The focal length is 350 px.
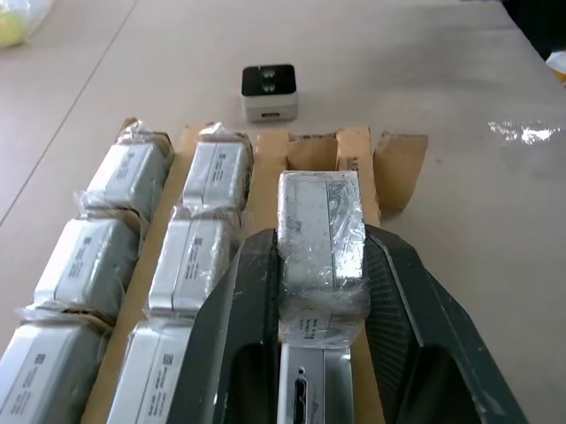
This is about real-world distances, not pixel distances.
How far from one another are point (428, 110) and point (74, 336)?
0.251 metres

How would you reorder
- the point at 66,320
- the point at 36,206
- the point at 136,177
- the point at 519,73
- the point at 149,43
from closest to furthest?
the point at 66,320
the point at 136,177
the point at 36,206
the point at 519,73
the point at 149,43

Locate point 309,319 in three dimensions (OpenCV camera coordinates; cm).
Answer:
(0.7, 2.7, 8.9)

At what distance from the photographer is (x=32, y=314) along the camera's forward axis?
0.125 m

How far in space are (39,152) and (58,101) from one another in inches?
2.36

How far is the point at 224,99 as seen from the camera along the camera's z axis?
270mm

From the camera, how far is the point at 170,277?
132mm

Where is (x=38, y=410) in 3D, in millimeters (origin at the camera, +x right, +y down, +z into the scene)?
(-74, 60, 104)

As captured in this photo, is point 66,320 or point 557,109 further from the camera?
point 557,109

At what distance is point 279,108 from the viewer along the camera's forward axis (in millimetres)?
250

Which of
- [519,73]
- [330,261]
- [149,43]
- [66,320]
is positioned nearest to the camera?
[330,261]

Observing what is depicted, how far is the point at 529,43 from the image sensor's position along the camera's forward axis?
0.294 m

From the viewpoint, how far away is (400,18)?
33.2cm

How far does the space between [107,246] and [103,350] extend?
0.040 m

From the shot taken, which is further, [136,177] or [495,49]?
[495,49]

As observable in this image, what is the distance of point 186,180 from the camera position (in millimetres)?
175

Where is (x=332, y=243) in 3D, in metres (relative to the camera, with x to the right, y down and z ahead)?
(0.012, 0.007, 0.084)

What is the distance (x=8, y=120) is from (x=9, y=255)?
134mm

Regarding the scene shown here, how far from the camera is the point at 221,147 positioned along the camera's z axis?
6.73 inches

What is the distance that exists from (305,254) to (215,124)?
0.117 meters

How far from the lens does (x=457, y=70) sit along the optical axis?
0.279 metres

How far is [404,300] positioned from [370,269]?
21mm

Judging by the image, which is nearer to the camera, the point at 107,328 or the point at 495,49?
the point at 107,328
